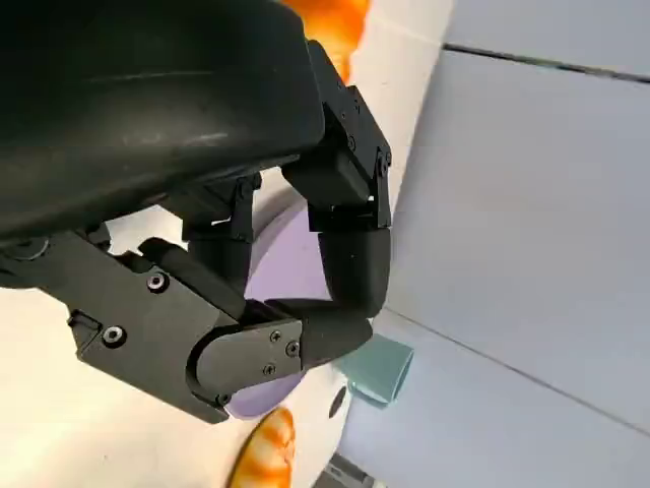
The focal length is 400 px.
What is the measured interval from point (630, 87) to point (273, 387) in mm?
477

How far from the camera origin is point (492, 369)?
0.588 m

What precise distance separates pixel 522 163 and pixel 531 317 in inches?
8.17

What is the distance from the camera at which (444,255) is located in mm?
580

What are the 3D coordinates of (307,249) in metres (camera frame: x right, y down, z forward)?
(-0.020, 0.003, 0.351)

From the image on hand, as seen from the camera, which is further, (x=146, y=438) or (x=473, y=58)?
(x=473, y=58)

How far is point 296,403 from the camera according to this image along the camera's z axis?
0.487 metres

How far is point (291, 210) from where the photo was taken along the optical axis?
282 mm

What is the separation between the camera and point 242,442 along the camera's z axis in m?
0.391

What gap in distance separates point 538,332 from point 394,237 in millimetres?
239

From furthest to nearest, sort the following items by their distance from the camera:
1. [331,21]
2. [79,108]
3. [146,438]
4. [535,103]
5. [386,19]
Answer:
[535,103] → [386,19] → [146,438] → [331,21] → [79,108]

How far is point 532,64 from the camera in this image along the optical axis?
18.06 inches

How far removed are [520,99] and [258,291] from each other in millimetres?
390

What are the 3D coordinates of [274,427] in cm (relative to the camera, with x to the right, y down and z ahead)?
(-5.7, 18.7, 40.9)

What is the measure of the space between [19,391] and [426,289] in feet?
1.729

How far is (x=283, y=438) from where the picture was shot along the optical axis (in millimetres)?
408

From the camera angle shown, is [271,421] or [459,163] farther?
[459,163]

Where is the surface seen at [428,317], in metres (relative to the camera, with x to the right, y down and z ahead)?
(0.152, 0.113, 0.626)

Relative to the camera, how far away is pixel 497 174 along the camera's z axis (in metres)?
0.508

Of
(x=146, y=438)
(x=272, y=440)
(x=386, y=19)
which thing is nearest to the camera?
(x=146, y=438)

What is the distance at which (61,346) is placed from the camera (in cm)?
17.5

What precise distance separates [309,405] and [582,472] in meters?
0.396
